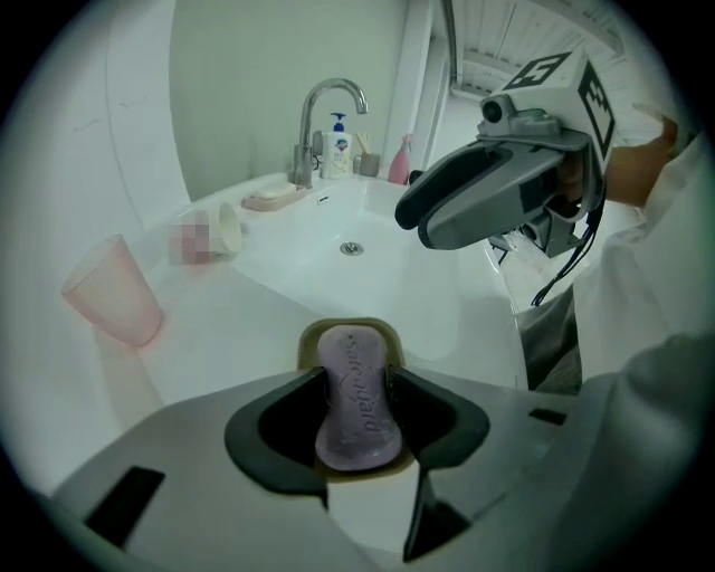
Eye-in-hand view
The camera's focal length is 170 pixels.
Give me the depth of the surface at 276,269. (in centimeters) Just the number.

32

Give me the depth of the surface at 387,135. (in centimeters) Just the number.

116

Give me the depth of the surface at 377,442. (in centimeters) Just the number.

7

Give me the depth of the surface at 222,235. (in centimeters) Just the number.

18

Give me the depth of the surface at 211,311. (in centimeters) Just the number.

15

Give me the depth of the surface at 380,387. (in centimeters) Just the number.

9

